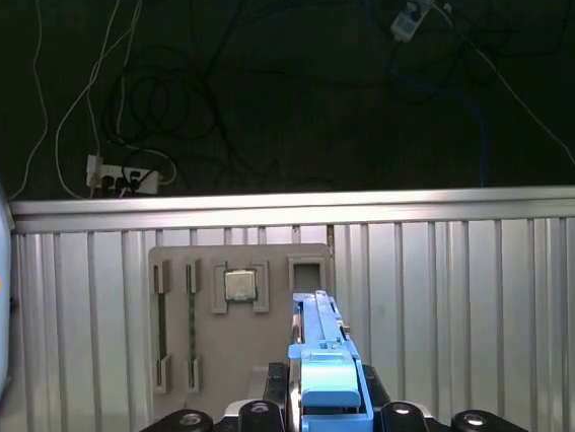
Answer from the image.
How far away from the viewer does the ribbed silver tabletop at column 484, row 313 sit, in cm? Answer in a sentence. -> In camera coordinates, the ribbed silver tabletop at column 484, row 313 has a depth of 46.4 centimeters.
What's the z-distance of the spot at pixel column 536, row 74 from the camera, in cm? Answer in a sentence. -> In camera coordinates, the spot at pixel column 536, row 74 has a depth of 129.3 centimeters.
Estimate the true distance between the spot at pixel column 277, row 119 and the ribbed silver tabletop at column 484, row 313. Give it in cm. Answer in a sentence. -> The Euclidean distance from the spot at pixel column 277, row 119 to the ribbed silver tabletop at column 484, row 313 measures 97.8 centimeters.
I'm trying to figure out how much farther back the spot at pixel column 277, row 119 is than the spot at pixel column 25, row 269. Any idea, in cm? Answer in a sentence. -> From the viewpoint, the spot at pixel column 277, row 119 is farther than the spot at pixel column 25, row 269 by approximately 82.9 centimeters.
